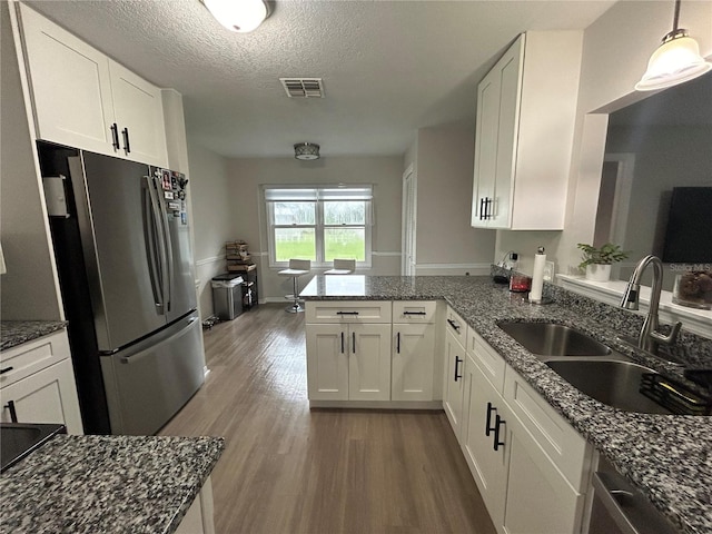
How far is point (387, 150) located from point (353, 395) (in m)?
3.60

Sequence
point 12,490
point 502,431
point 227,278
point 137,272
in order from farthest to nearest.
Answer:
point 227,278 > point 137,272 > point 502,431 > point 12,490

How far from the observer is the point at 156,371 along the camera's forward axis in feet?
6.50

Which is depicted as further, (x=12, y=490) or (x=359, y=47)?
(x=359, y=47)

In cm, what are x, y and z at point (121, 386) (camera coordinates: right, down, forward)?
(-137, 70, 173)

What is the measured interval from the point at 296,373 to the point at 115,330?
60.8 inches

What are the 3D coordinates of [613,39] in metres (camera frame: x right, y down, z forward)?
(1.29, -1.14, 1.47)

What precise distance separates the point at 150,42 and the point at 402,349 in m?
2.46

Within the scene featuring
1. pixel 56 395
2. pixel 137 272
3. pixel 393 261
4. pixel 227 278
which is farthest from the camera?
pixel 393 261

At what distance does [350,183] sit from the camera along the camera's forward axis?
5.00m

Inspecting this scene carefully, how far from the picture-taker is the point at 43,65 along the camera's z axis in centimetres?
146

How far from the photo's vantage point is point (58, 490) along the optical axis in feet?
1.85

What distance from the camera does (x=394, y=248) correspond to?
5152mm

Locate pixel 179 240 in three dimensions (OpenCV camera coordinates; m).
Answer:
(-1.35, -0.20, 2.25)

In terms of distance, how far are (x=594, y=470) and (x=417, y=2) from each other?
193 centimetres

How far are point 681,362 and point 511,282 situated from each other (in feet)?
3.72

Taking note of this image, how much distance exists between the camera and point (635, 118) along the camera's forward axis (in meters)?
2.14

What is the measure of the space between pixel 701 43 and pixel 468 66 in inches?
45.5

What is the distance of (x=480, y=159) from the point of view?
2.35m

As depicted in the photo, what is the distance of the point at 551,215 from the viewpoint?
182cm

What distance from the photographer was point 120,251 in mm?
1720

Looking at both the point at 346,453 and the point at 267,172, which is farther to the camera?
the point at 267,172

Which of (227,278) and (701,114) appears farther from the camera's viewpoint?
(227,278)
